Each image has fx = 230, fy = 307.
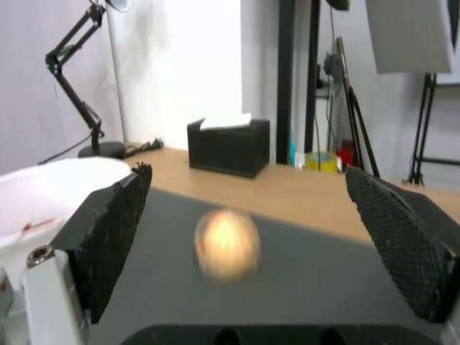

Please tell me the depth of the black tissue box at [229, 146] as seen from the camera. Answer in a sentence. The distance between the lens and the black tissue box at [229, 146] is 59.6 cm.
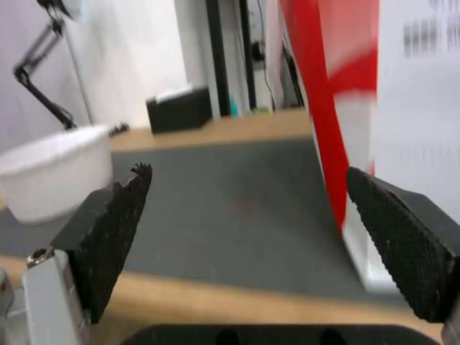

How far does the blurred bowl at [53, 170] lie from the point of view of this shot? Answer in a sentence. Measured from the camera, the blurred bowl at [53, 170] is 42.4 cm away.
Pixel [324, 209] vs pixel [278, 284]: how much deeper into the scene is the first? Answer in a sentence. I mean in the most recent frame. Taking pixel [278, 284] as the reference, pixel [324, 209] is farther away by 8.4 cm.
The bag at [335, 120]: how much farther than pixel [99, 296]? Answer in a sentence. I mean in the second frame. With pixel [99, 296] set to zero depth, the bag at [335, 120] sits at 13.7 cm.
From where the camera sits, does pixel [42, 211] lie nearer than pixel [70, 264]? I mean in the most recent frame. no
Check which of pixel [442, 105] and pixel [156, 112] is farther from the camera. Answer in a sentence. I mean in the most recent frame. In terms of distance to the camera, between pixel [442, 105] and pixel [156, 112] the larger belongs to pixel [156, 112].
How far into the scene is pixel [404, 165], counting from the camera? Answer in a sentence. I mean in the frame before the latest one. Pixel [404, 165] sits 248.5 cm from the camera.
